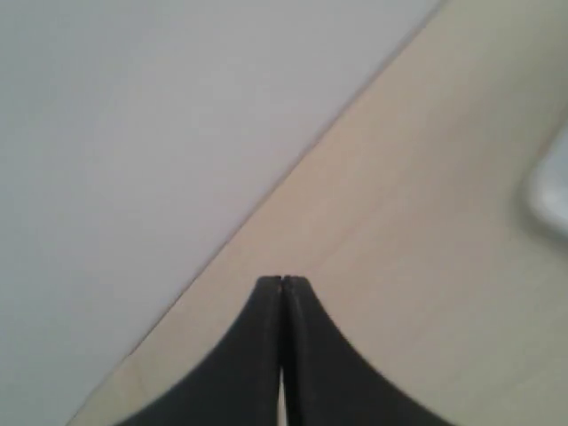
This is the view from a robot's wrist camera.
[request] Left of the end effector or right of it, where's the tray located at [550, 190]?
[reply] Right.
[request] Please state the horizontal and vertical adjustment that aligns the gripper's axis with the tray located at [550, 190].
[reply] Right by 208 mm, then down by 47 mm.
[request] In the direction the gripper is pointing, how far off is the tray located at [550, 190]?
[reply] Approx. 223 mm.
